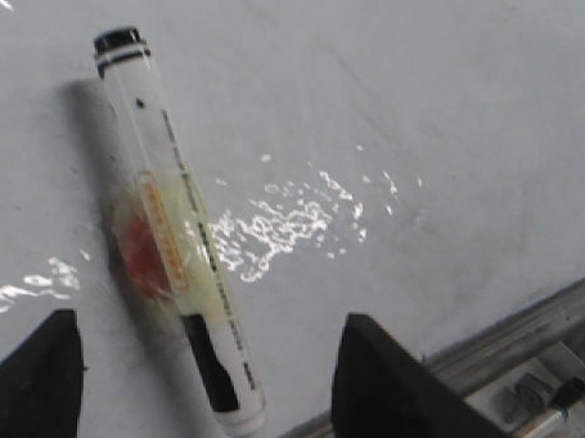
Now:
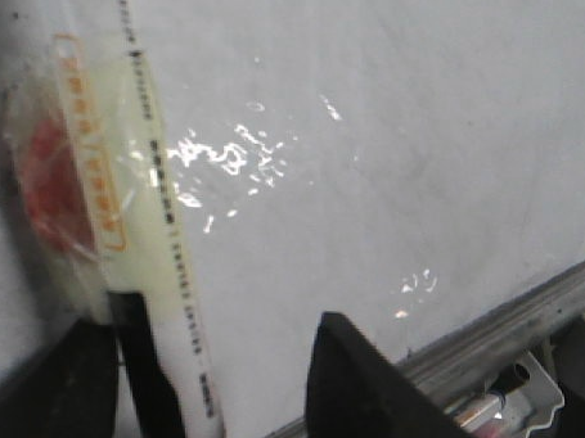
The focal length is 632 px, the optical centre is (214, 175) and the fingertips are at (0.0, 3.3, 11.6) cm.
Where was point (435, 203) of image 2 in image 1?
[431, 241]
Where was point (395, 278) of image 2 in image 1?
[402, 300]
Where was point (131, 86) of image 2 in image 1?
[184, 194]
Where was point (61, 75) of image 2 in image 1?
[144, 193]
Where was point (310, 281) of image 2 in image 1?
[330, 307]
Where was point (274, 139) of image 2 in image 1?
[289, 209]
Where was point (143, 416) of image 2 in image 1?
[209, 392]
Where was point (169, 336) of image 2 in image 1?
[221, 339]
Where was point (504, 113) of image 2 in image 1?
[485, 165]
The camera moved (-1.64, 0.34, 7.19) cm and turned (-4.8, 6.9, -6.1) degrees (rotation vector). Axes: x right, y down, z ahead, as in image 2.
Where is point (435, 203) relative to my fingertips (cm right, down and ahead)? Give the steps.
In image 1: (431, 241)
Lens distortion: small
Corrected for the turn = (431, 241) rotated by (4.8, -6.9, 6.1) degrees = (343, 204)
Disparity in x = 343 - 435 = -92 px
Pixels from centre = 343 - 214 = 129 px
Depth = (focal length · move right - pixels from centre · move ahead) / disparity = (632 · (-1.64) - 129 · 7.19) / (-92) = (-1036.48 - 927.51) / (-92) = -1963.99 / (-92) = 21.3 cm
Right of the camera = (x - centre x) · depth / focal length = (435 - 214) · 21.3 / 632 = 7.4 cm
Down from the camera = (y - centre y) · depth / focal length = (203 - 175) · 21.3 / 632 = 0.9 cm
Offset = (right, down, depth) - fingertips = (7.4, 0.9, 21.3) - (0.0, 3.3, 11.6) = (7.4, -2.4, 9.7) cm
Between the fingers? no
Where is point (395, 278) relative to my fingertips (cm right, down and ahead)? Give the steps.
In image 1: (402, 300)
Lens distortion: small
Corrected for the turn = (402, 300) rotated by (4.8, -6.9, 6.1) degrees = (309, 258)
Disparity in x = 309 - 395 = -86 px
Pixels from centre = 309 - 214 = 95 px
Depth = (focal length · move right - pixels from centre · move ahead) / disparity = (632 · (-1.64) - 95 · 7.19) / (-86) = (-1036.48 - 683.05) / (-86) = -1719.53 / (-86) = 20.0 cm
Right of the camera = (x - centre x) · depth / focal length = (395 - 214) · 20.0 / 632 = 5.7 cm
Down from the camera = (y - centre y) · depth / focal length = (278 - 175) · 20.0 / 632 = 3.3 cm
Offset = (right, down, depth) - fingertips = (5.7, 3.3, 20.0) - (0.0, 3.3, 11.6) = (5.7, 0.0, 8.4) cm
Between the fingers? no
